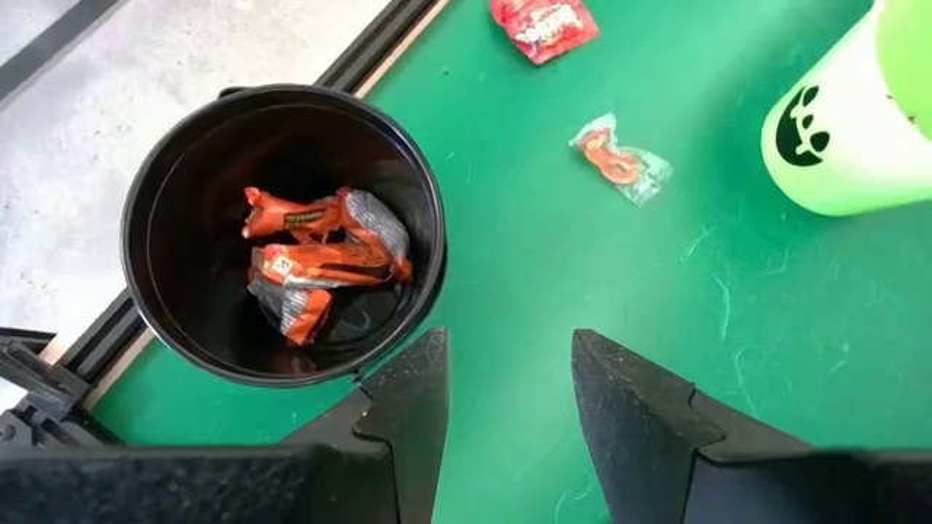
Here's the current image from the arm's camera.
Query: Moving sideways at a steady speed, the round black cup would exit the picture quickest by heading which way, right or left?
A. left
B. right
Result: A
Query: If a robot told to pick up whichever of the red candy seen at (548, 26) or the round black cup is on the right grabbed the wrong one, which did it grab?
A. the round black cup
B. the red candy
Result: A
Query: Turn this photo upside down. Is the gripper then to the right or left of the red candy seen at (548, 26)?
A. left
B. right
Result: B
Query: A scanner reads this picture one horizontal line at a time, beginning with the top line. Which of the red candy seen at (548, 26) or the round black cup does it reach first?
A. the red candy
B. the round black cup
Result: A
